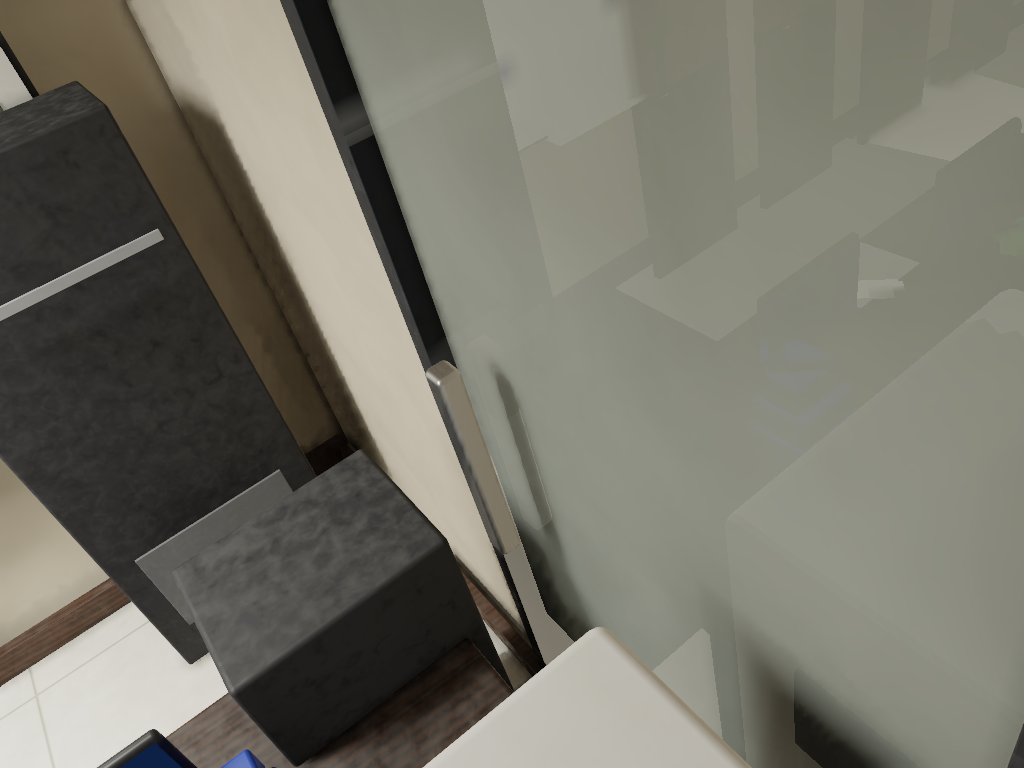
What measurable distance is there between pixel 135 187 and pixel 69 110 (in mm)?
226

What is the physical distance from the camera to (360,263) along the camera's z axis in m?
1.855

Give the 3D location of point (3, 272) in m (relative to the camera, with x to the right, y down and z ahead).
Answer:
(-1.250, -0.274, 2.005)

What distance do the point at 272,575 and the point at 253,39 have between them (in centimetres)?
108.3

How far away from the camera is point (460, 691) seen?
68.98 inches

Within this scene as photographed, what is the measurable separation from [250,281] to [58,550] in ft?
4.016

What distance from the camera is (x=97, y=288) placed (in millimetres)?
2149

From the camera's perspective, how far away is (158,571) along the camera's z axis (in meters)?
2.536

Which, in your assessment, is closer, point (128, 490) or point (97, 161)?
point (97, 161)

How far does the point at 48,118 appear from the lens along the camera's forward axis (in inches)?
78.59

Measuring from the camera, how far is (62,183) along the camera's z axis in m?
1.996

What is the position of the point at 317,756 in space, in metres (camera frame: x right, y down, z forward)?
(-0.409, 0.783, 1.715)

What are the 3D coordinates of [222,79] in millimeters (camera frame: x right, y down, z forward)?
(-700, -736, 1972)

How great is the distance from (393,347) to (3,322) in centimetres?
98.8

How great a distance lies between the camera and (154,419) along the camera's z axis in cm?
240.0

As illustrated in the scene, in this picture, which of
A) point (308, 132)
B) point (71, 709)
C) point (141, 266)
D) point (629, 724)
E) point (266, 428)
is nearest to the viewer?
point (629, 724)

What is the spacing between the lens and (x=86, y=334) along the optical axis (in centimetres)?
218.3

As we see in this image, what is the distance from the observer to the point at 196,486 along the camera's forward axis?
2.580 m

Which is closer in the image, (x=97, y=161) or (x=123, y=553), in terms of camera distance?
(x=97, y=161)

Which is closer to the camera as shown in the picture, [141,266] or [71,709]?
[141,266]

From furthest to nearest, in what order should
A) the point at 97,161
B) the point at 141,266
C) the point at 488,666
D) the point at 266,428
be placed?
the point at 266,428
the point at 141,266
the point at 97,161
the point at 488,666

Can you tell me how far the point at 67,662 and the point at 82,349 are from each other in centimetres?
148.1

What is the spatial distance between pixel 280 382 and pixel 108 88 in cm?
122.4
